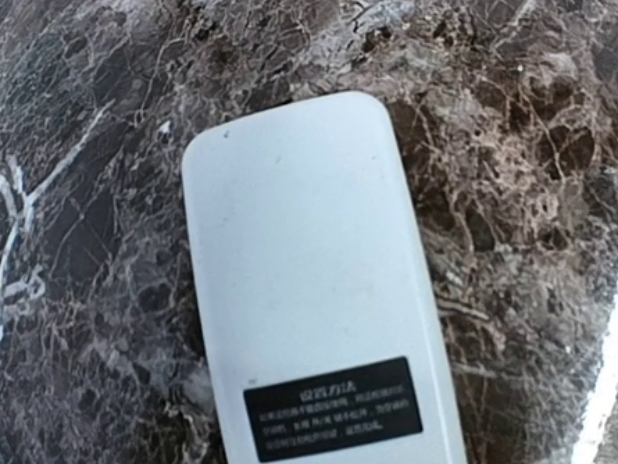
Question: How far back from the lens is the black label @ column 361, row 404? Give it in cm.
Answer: I'd estimate 9.9 cm.

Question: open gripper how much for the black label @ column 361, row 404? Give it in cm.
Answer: Close to 1.7 cm.

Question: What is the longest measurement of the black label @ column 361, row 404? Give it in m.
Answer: It's about 0.037 m long.

